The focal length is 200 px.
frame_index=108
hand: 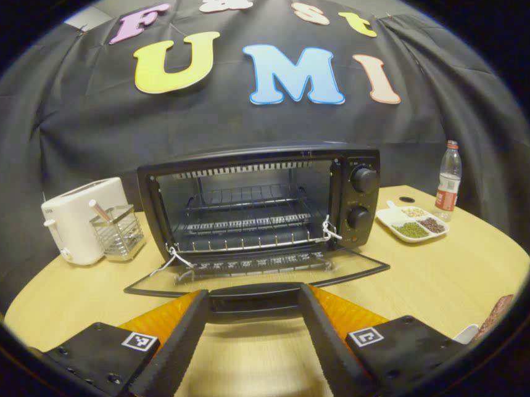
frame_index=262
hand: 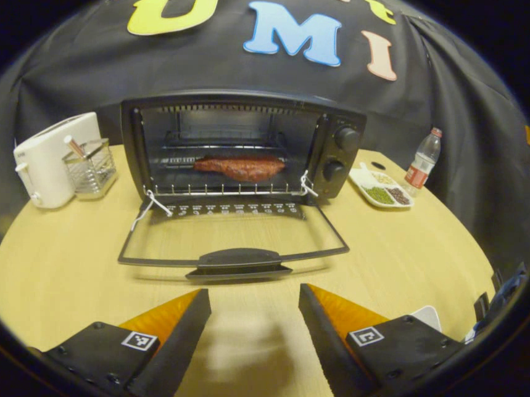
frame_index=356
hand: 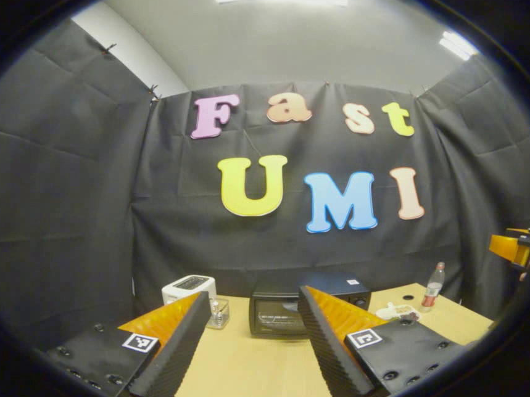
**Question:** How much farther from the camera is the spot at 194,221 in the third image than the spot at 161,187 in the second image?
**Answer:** 52.4 cm

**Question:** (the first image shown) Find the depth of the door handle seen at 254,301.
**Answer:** 14.7 cm

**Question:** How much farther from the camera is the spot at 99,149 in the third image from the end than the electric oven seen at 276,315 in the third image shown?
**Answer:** 9.1 cm

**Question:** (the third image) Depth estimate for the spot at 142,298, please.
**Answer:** 78.8 cm

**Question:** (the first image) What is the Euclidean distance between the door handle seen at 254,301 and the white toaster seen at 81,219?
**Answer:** 39.0 cm

